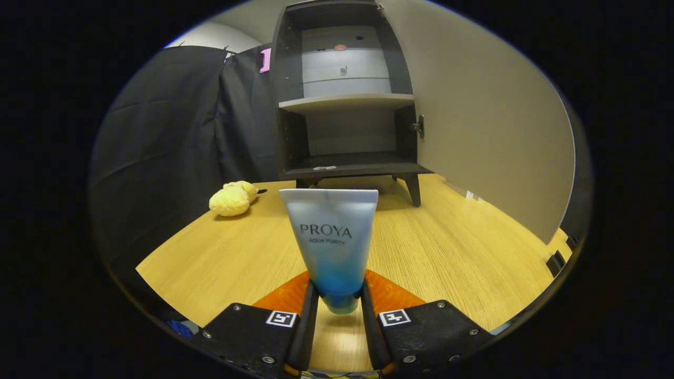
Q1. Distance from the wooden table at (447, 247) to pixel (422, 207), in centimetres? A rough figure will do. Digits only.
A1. 21

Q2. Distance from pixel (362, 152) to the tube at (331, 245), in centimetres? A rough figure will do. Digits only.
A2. 57

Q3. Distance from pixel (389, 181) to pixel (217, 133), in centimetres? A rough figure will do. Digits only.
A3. 102

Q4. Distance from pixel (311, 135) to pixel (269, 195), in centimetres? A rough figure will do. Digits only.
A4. 32

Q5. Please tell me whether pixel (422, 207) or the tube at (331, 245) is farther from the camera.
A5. pixel (422, 207)

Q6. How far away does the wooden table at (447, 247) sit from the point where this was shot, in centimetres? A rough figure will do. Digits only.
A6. 29

